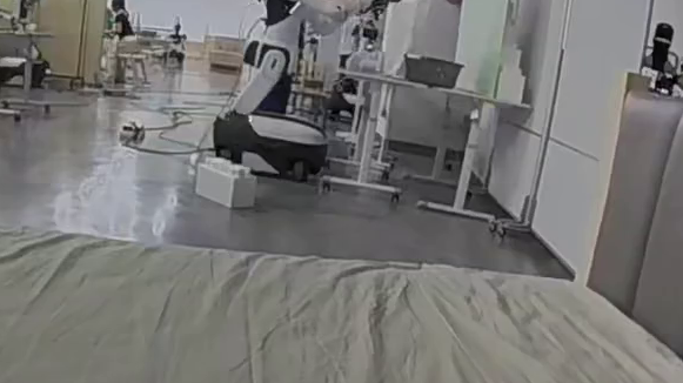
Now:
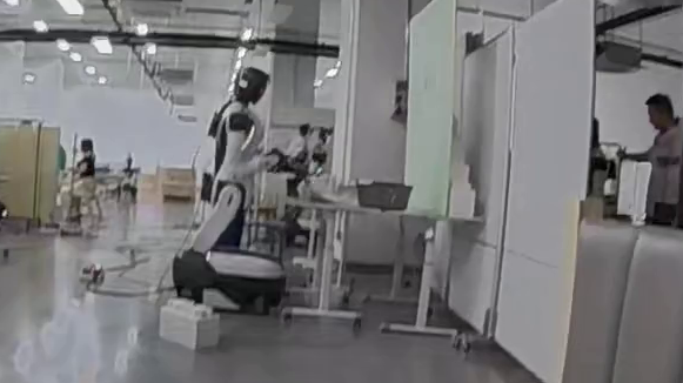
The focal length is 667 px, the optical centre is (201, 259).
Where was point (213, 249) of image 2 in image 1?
[255, 112]
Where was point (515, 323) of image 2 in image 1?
[553, 214]
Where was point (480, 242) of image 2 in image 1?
[525, 129]
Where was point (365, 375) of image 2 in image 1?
[397, 249]
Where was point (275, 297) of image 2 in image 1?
[315, 165]
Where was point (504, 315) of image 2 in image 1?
[543, 204]
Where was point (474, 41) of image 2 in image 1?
out of view
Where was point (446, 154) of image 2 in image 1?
[498, 37]
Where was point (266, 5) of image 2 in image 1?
out of view
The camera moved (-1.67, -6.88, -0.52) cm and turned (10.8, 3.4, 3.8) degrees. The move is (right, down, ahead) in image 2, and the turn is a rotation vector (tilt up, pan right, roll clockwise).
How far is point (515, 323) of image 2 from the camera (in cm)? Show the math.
In image 1: (553, 214)
Lens distortion: too large to triangulate
Depth by eye ≈ 318.9 cm
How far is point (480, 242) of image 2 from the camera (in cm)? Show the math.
In image 1: (525, 129)
Lens distortion: too large to triangulate
Depth by eye ≈ 378.4 cm
